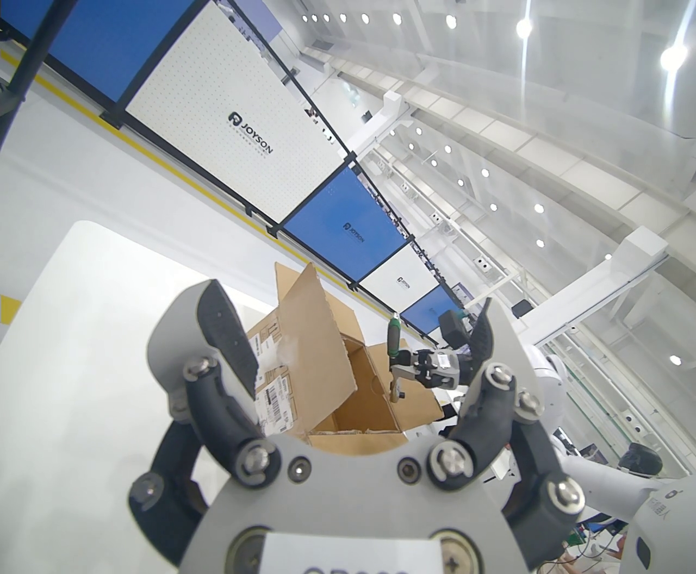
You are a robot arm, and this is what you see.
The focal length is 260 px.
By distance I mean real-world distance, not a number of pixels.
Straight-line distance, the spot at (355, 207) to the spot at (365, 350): 8.3 feet.
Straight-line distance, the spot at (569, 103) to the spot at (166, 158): 23.9 feet.
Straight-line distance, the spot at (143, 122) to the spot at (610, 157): 26.0 feet.
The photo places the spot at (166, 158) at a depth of 6.6 feet.
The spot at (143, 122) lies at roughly 5.9 feet from the camera.
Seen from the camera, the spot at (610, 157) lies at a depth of 16.7 feet.
